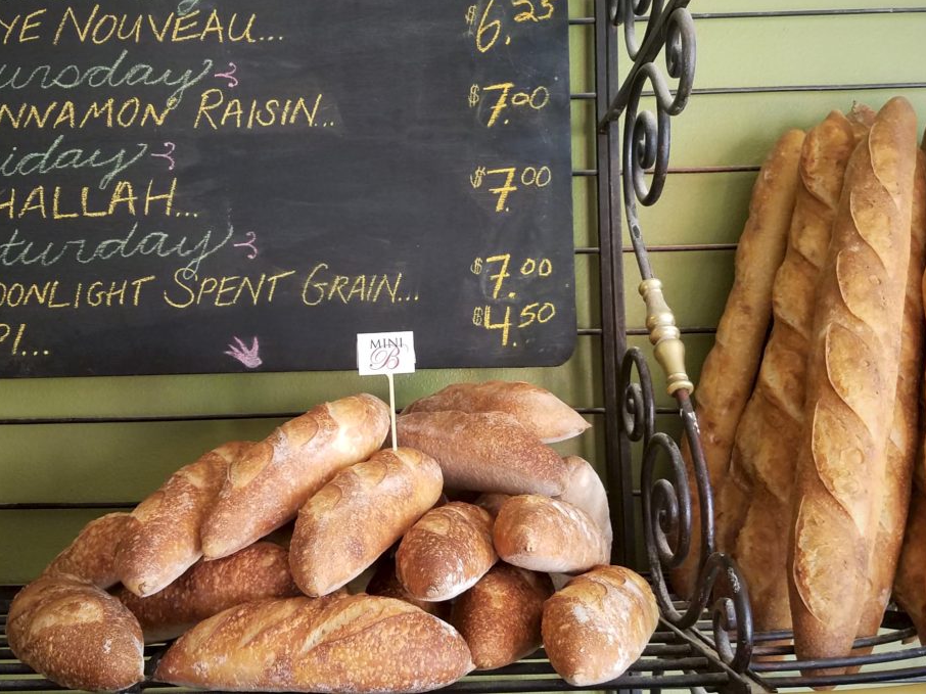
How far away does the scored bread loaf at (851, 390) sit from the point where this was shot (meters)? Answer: I'd say 0.867 meters.
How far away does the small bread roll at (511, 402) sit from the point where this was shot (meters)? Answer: I'd say 0.965 meters.
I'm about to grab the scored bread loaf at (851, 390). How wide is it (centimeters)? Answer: I'd put it at 7.0 centimeters.
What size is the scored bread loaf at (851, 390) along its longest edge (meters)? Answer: I'd guess 0.462 meters.
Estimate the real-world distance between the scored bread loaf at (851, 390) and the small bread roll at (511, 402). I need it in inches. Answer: 11.4 inches
